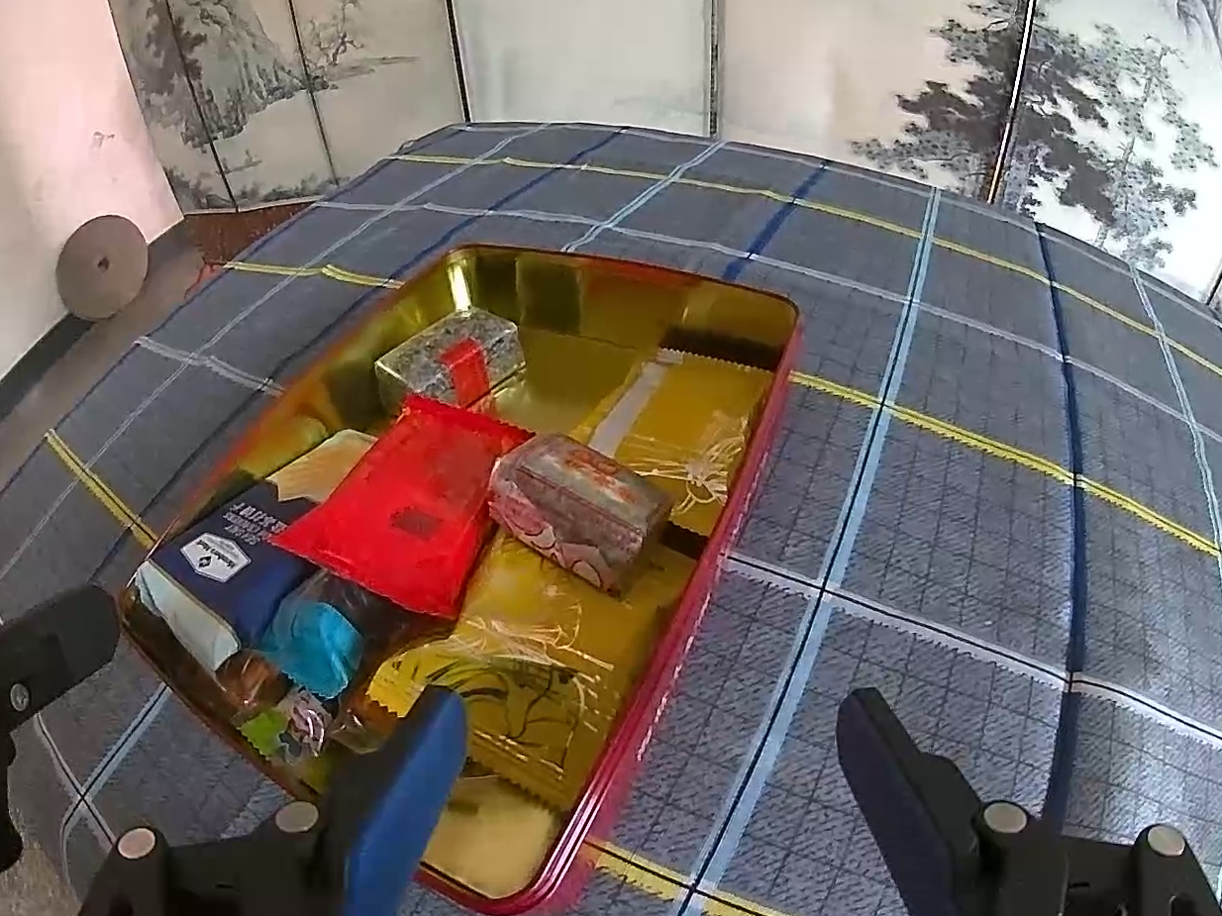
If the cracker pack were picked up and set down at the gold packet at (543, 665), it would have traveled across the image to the right.
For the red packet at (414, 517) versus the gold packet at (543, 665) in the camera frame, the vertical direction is up.
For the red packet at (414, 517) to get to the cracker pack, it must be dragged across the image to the left.
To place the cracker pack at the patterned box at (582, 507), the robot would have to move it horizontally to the right in the image.
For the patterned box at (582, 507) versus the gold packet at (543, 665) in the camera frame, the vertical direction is up.
